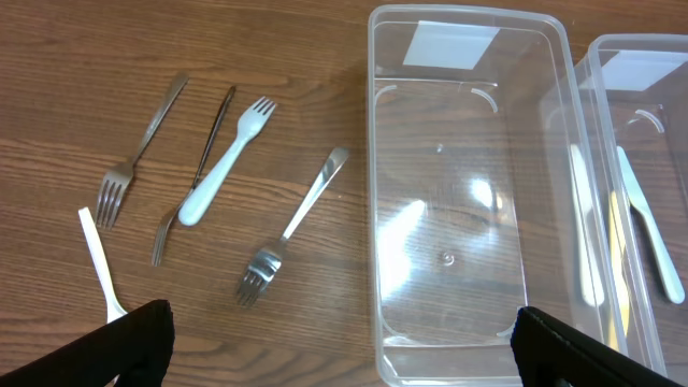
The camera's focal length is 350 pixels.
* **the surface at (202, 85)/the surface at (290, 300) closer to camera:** the surface at (290, 300)
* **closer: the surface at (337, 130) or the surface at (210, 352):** the surface at (210, 352)
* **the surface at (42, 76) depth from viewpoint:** 37.2 cm
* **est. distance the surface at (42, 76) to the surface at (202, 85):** 16.9 cm
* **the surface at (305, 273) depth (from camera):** 34.2 cm
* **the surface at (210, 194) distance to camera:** 35.0 cm
